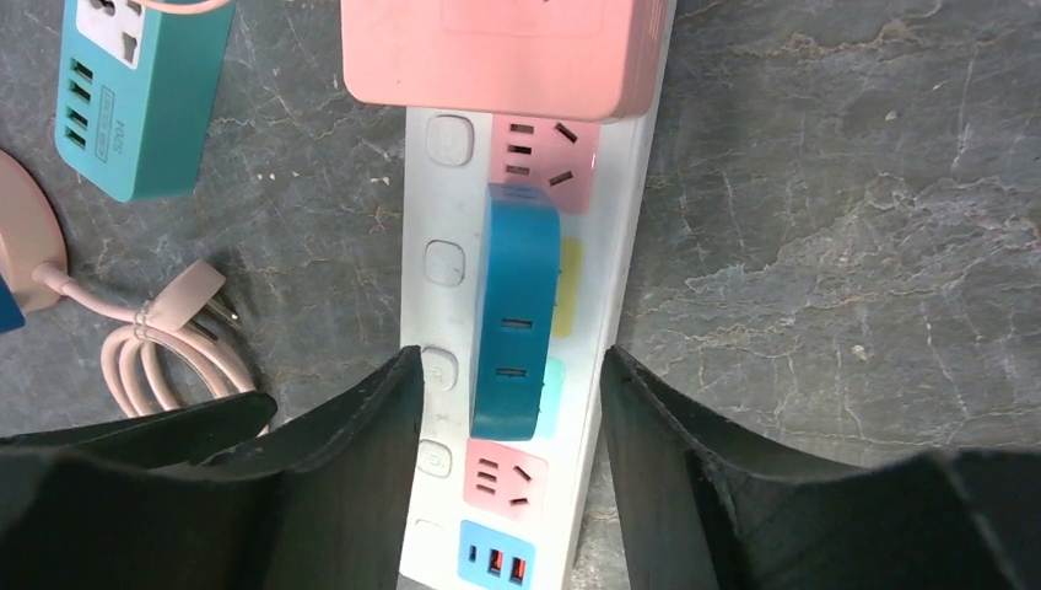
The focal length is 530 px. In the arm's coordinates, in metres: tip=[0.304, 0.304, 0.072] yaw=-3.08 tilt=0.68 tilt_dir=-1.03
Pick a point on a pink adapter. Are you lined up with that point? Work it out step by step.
Pink adapter: at (529, 58)
Going straight down, the gripper lands at: (512, 356)
Error right in the picture ≈ 0.016 m
Error up in the picture ≈ 0.073 m
Picture right, in the arm's axes = (cos(yaw), sin(yaw)) = (cos(-3.08), sin(-3.08)) = (-0.998, -0.062)
Picture up, in the arm's axes = (-sin(yaw), cos(yaw)) = (0.062, -0.998)
Move = error right × picture right + error up × picture up = 0.016 × (-0.998, -0.062) + 0.073 × (0.062, -0.998) = (-0.011, -0.074) m
Goal = tip + move = (0.304, 0.304) + (-0.011, -0.074) = (0.293, 0.230) m
Distance to move = √((-0.011)² + (-0.074)²) = 0.075 m
Lined up (within 0.02 m)? 0.075 ≥ 0.02, so no
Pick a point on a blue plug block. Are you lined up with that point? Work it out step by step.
Blue plug block: at (522, 218)
Going straight down, the gripper lands at: (512, 356)
Error right in the picture ≈ 0.004 m
Error up in the picture ≈ 0.040 m
Picture right, in the arm's axes = (cos(yaw), sin(yaw)) = (cos(-3.08), sin(-3.08)) = (-0.998, -0.062)
Picture up, in the arm's axes = (-sin(yaw), cos(yaw)) = (0.062, -0.998)
Move = error right × picture right + error up × picture up = 0.004 × (-0.998, -0.062) + 0.040 × (0.062, -0.998) = (-0.002, -0.040) m
Goal = tip + move = (0.304, 0.304) + (-0.002, -0.040) = (0.302, 0.264) m
Distance to move = √((-0.002)² + (-0.040)²) = 0.040 m
Lined up (within 0.02 m)? 0.040 ≥ 0.02, so no
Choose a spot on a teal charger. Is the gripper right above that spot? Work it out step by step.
Teal charger: at (143, 55)
Going straight down, the gripper lands at: (512, 356)
Error right in the picture ≈ -0.166 m
Error up in the picture ≈ 0.091 m
Picture right, in the arm's axes = (cos(yaw), sin(yaw)) = (cos(-3.08), sin(-3.08)) = (-0.998, -0.062)
Picture up, in the arm's axes = (-sin(yaw), cos(yaw)) = (0.062, -0.998)
Move = error right × picture right + error up × picture up = -0.166 × (-0.998, -0.062) + 0.091 × (0.062, -0.998) = (0.171, -0.081) m
Goal = tip + move = (0.304, 0.304) + (0.171, -0.081) = (0.475, 0.223) m
Distance to move = √(0.171² + (-0.081)²) = 0.189 m
Lined up (within 0.02 m)? 0.189 ≥ 0.02, so no
